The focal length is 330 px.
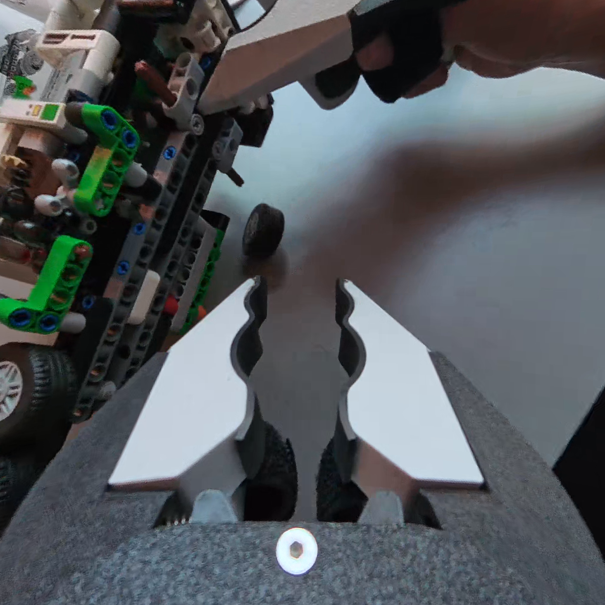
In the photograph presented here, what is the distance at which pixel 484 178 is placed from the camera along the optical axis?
0.718 feet

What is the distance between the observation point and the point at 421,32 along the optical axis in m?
0.135

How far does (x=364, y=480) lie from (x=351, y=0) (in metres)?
0.145

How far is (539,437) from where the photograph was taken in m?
0.156

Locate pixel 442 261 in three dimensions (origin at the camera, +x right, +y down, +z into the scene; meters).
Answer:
(0.082, -0.022, 0.196)

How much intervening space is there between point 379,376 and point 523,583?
0.155ft

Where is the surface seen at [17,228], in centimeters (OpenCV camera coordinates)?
(-8.4, -2.1, 10.0)

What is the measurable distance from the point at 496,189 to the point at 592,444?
0.156 meters

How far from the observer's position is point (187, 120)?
134 mm

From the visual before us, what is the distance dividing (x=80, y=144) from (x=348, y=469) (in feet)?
0.461

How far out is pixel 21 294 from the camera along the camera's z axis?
0.654ft

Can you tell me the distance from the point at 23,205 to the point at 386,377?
125 mm

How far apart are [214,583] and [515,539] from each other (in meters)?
0.048

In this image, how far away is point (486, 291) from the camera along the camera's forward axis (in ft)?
0.614

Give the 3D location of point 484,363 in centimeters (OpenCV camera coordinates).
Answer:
(9.4, 3.3, 17.1)

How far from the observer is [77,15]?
0.139 m

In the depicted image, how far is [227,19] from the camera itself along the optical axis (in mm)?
140

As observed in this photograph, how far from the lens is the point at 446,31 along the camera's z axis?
0.493 feet
